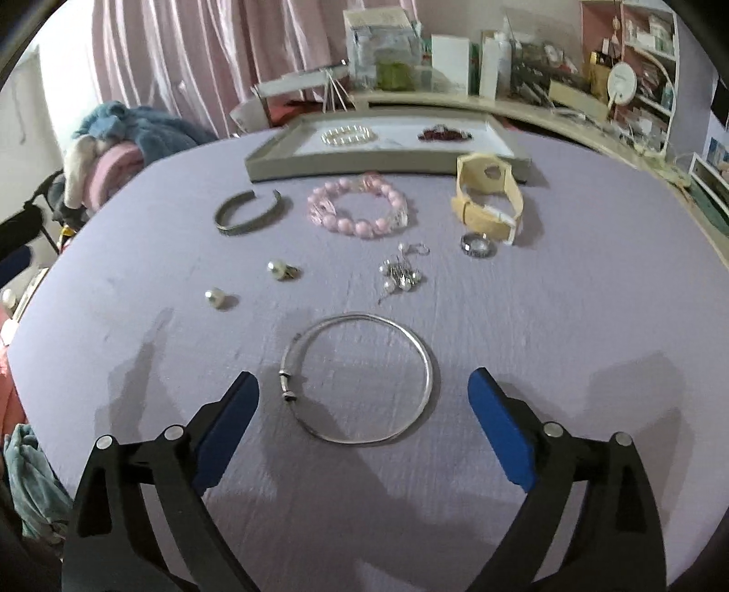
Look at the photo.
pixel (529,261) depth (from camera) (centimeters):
16.8
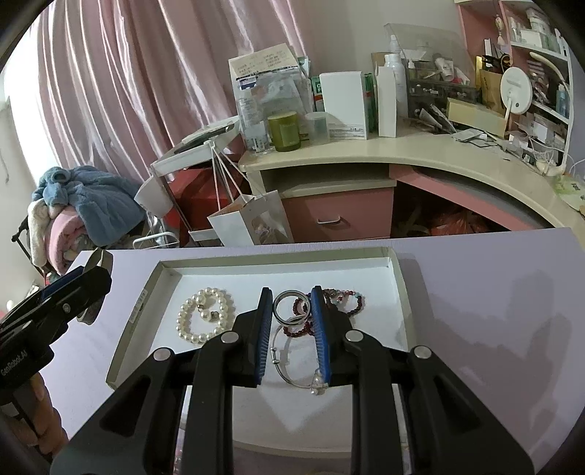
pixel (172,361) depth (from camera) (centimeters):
6.1
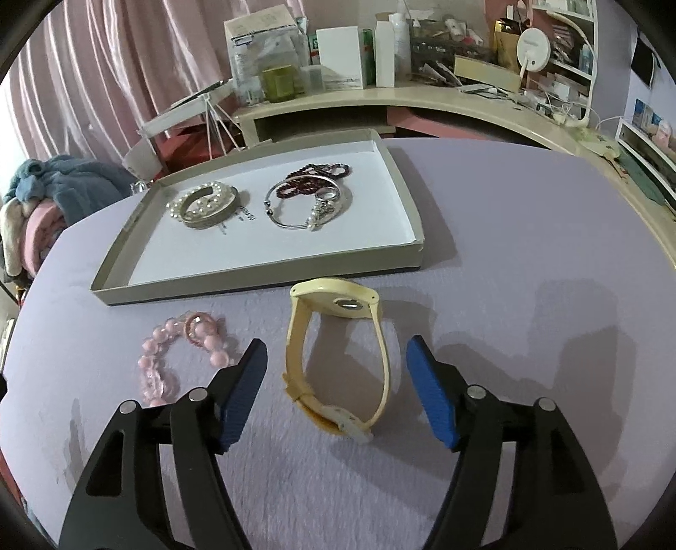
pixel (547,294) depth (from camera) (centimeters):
14.5
